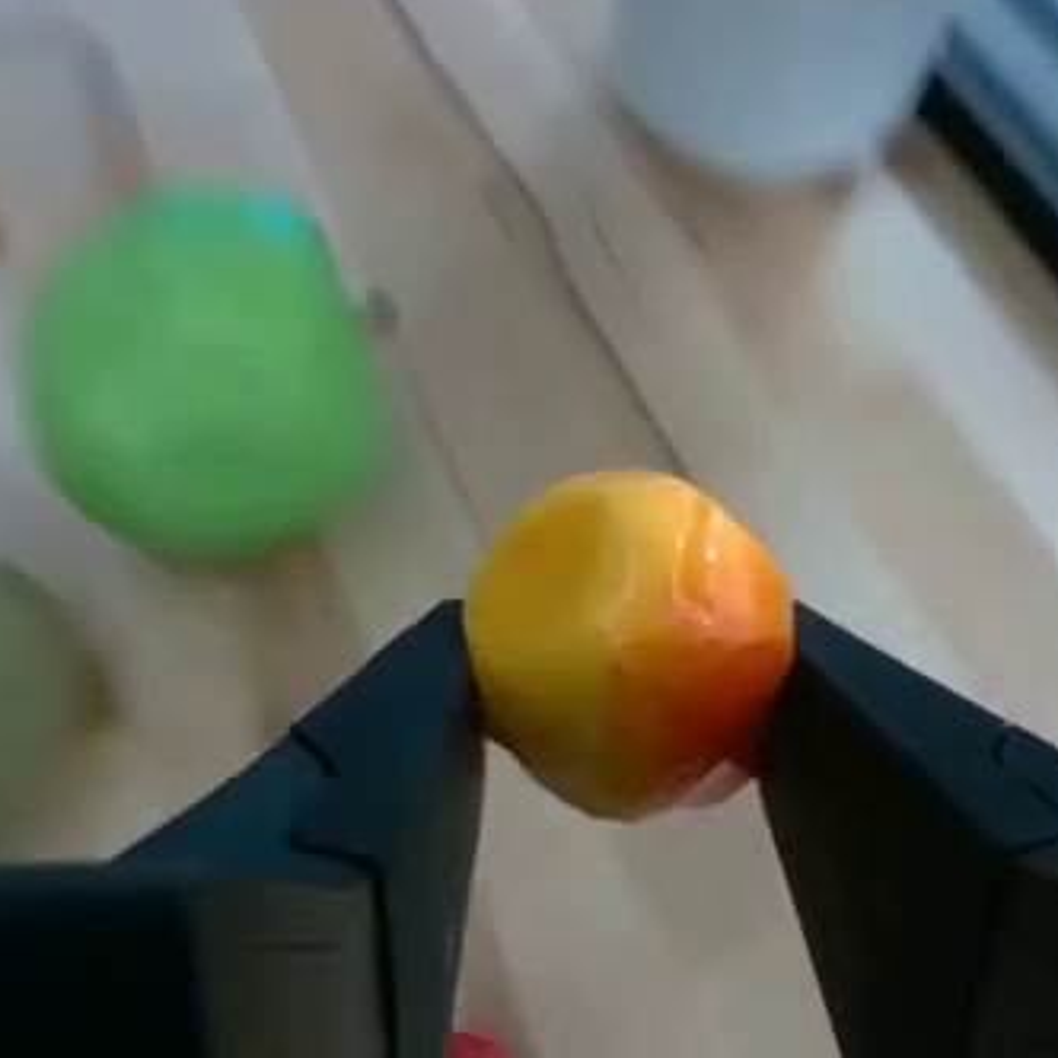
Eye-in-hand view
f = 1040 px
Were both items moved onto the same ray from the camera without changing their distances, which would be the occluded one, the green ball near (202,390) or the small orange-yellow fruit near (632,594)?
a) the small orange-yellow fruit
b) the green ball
b
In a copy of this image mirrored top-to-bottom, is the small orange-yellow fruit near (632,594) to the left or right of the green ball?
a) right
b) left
a
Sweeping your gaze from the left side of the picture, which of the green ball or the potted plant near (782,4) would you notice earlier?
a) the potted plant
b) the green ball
b
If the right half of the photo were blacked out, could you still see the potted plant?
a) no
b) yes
a
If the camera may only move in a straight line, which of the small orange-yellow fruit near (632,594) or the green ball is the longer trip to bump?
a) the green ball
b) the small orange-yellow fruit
a
